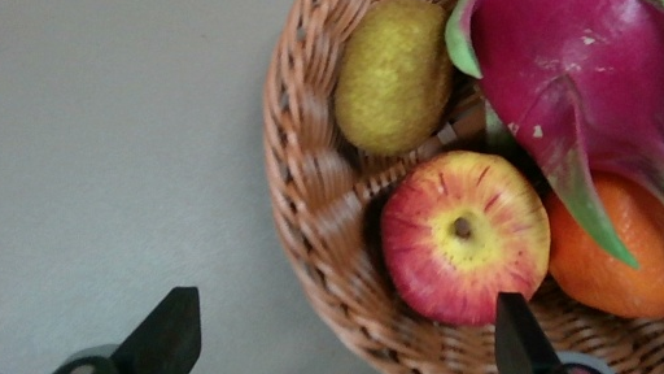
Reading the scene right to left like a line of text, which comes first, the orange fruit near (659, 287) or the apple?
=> The orange fruit.
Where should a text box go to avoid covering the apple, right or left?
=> Left.
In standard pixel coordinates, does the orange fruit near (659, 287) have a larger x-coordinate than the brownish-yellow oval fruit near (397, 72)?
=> Yes.
